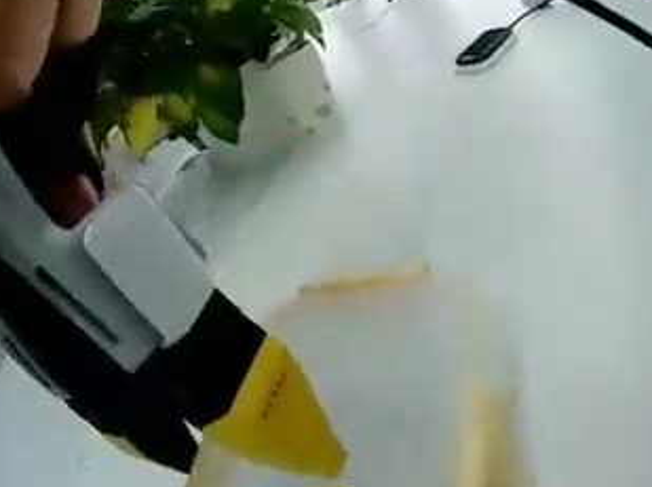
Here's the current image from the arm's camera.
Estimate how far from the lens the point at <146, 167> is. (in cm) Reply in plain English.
The depth of the point at <146, 167> is 76.4 centimetres.

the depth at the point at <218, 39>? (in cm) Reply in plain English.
Relative to the camera, the point at <218, 39> sits at a depth of 43.2 centimetres.

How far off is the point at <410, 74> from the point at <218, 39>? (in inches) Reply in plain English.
The distance from the point at <218, 39> to the point at <410, 74> is 10.3 inches.

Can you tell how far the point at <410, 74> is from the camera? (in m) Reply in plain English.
Seen from the camera, the point at <410, 74> lies at a depth of 0.561 metres.

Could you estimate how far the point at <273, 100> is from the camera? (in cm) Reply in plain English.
The point at <273, 100> lies at roughly 48.7 centimetres from the camera.

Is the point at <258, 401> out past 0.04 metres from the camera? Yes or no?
Yes.

